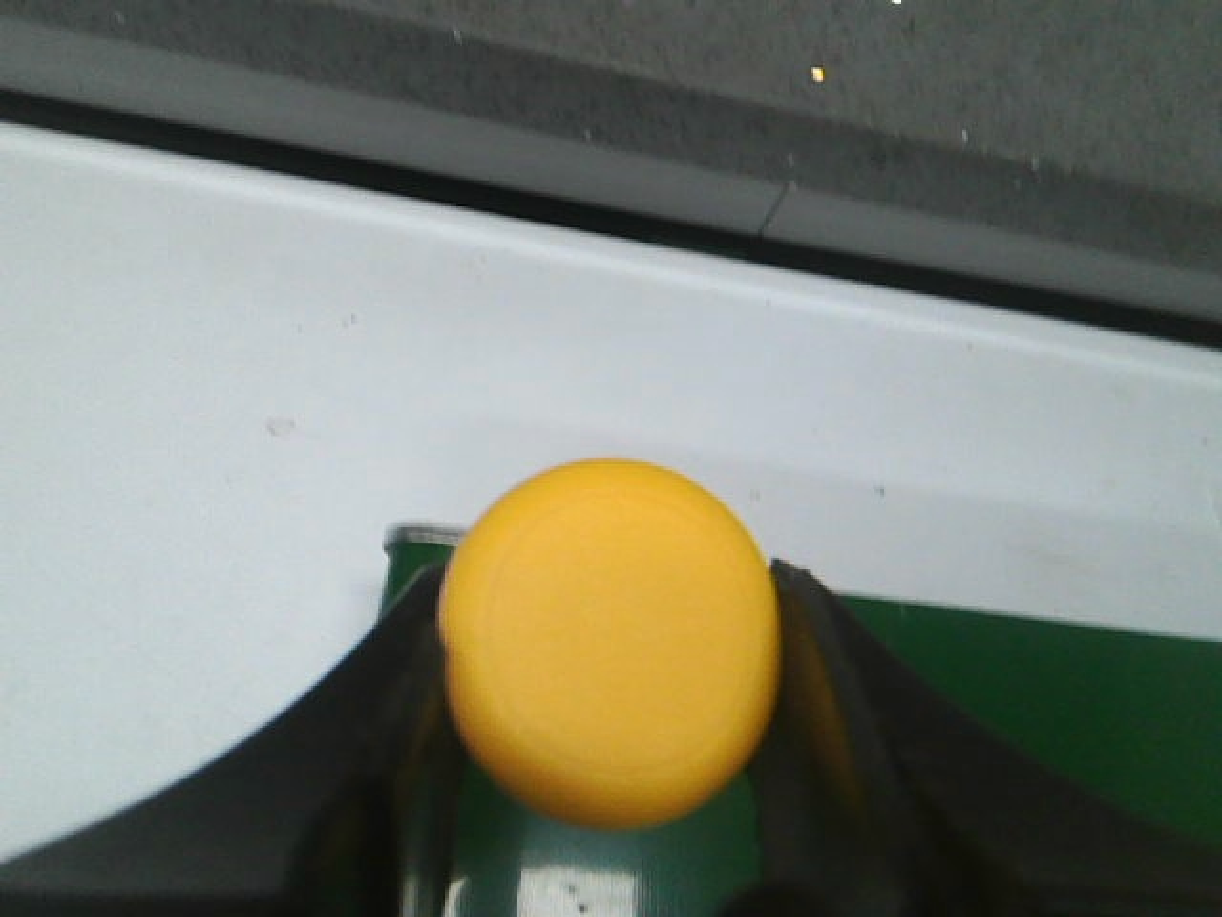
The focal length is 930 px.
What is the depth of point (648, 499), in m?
0.11
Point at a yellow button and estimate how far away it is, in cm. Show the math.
Pixel: (613, 635)
Edges: (609, 461), (609, 826)
Size in pixels = 826 - 461 = 365 px
Real size ~ 4.0 cm
Depth = focal length * real size / size in pixels = 930 * 4.0 / 365 = 10.2 cm
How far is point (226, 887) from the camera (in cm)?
5.7
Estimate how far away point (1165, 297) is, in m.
0.44
